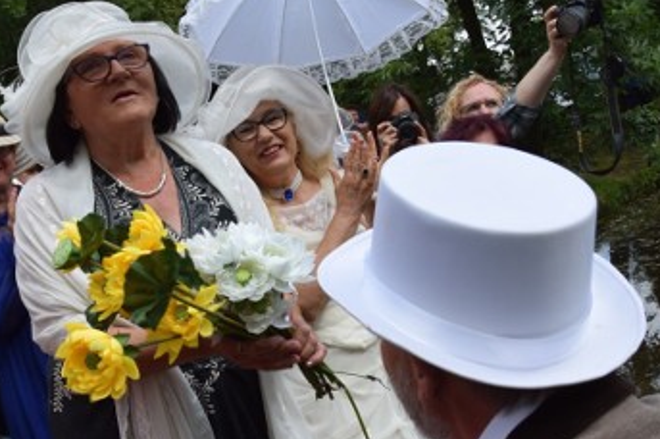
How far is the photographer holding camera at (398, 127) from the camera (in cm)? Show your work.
Opposite edges: (380, 87), (406, 148)
Real span ≈ 28.3 cm
Apparent span = √((406 - 380)² + (148 - 87)²) = 66 px
Focal length ≈ 1140 px
Distance = focal length · real span / apparent span = 1140 · 28.3 / 66 = 488.8 cm
